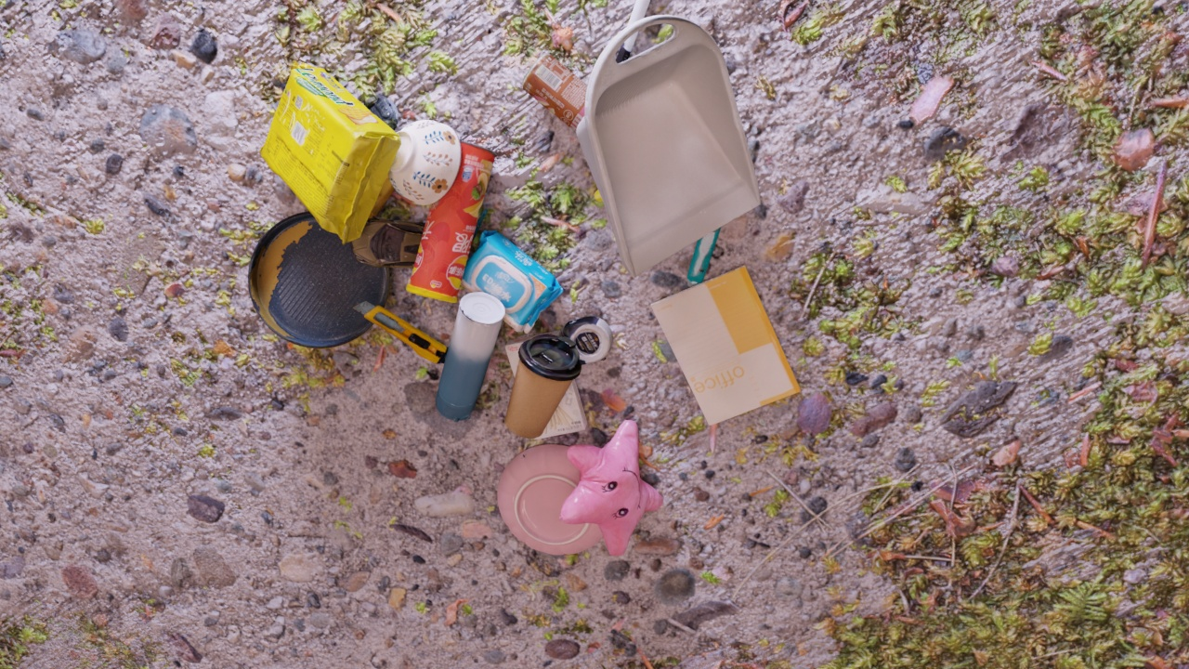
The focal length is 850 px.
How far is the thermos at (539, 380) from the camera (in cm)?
122.0
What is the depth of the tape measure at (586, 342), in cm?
124.0
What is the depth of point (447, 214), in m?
1.131
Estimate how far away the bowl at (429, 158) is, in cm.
113.0
